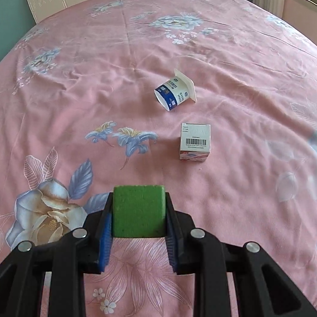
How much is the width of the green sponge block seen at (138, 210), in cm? It measures about 2.8 cm.
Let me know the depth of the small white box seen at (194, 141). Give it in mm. Roughly 248 mm from the viewpoint.
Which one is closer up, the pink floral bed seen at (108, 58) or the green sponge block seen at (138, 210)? The nearer one is the green sponge block.
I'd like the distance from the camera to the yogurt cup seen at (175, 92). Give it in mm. The depth is 316 mm.
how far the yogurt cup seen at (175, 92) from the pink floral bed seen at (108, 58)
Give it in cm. I'd say 30.8 cm.
